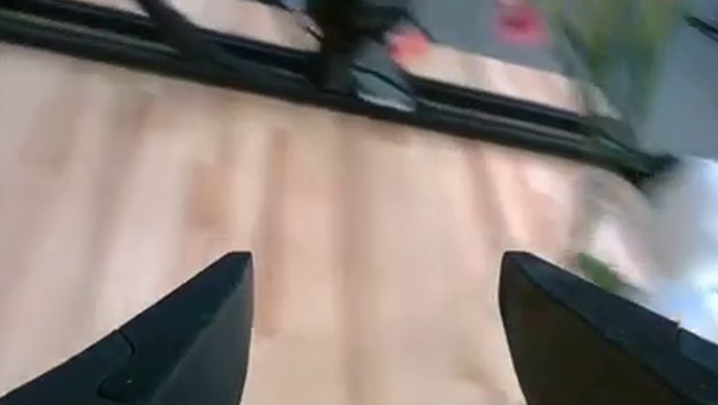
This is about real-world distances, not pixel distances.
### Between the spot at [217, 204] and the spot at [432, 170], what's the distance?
Estimated: 8.9 inches.

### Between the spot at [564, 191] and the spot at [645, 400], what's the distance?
Estimated: 24.9 inches.

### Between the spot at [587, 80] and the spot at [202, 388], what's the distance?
Estimated: 14.0 inches.

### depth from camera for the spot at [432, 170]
Approximately 24.7 inches.

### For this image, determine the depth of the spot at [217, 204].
20.1 inches or so.

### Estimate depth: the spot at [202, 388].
3.0 inches from the camera.

